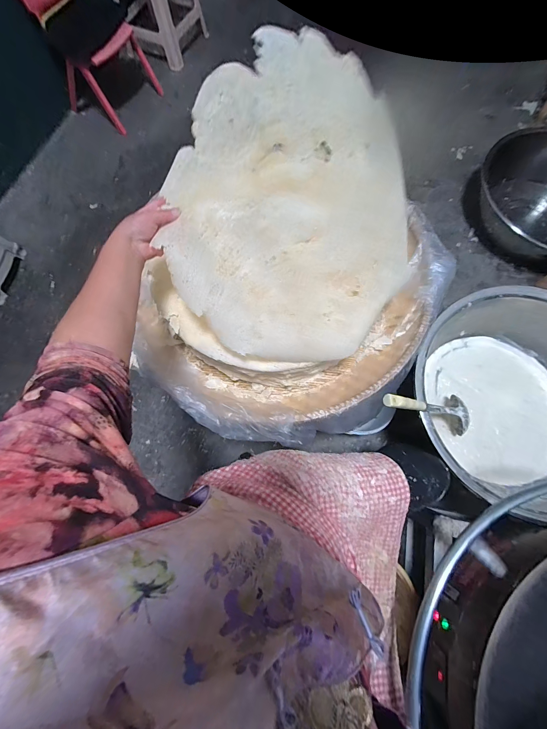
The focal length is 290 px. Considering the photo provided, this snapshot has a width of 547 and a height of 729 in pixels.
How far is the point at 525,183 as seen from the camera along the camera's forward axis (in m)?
1.28

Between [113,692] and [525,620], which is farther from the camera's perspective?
[525,620]

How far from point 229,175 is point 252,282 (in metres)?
0.19

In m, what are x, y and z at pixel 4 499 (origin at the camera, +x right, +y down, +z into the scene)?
(-0.140, 0.070, 0.149)

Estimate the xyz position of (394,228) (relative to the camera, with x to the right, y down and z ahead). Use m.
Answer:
(0.245, -0.274, 0.579)

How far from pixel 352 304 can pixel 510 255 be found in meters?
1.11

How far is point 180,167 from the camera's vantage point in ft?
1.59

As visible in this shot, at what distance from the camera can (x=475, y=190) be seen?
1246 millimetres

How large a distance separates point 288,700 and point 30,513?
0.596ft

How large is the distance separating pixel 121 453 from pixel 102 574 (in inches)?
4.33

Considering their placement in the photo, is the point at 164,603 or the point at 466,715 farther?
the point at 466,715

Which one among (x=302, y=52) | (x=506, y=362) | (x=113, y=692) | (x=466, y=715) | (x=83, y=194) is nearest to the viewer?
(x=113, y=692)

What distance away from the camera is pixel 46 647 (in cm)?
11.6

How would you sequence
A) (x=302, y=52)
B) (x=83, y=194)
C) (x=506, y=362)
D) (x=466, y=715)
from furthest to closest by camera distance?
(x=83, y=194), (x=506, y=362), (x=302, y=52), (x=466, y=715)

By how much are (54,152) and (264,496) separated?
1800 millimetres

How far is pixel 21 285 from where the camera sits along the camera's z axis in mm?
1219

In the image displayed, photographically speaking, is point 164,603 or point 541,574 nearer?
point 164,603

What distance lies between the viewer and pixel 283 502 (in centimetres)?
42.5

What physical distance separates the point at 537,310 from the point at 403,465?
66.5cm

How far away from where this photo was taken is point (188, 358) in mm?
720

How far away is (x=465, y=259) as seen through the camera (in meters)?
1.25

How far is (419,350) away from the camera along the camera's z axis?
0.69 metres

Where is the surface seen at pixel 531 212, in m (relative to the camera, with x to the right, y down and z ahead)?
(1.185, -0.698, 1.314)
